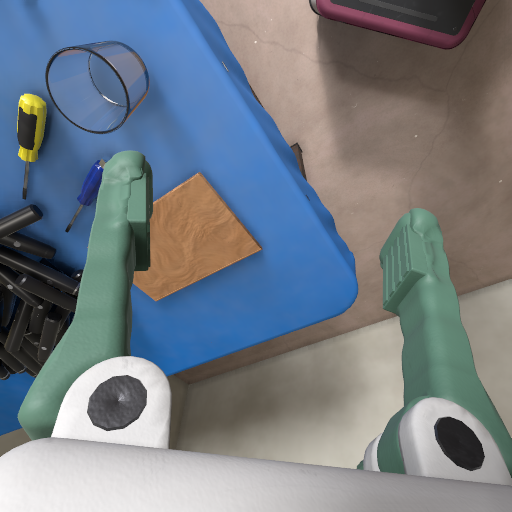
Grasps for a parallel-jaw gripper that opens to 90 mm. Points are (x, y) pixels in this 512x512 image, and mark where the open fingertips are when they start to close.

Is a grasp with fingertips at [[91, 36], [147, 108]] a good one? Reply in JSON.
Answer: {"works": true}

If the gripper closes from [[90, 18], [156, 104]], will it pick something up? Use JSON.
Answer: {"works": false, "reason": "slips"}

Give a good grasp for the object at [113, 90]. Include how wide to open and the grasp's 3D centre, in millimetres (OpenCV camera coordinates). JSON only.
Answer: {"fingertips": [[94, 34], [143, 111]], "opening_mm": 90, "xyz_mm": [-165, -220, 383]}

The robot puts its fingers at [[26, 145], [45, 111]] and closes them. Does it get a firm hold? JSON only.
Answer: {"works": false, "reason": "too_narrow"}

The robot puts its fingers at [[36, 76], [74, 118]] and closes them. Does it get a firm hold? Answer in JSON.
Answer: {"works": false, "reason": "misses"}

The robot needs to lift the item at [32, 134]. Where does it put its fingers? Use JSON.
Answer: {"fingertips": [[16, 118], [54, 137]]}

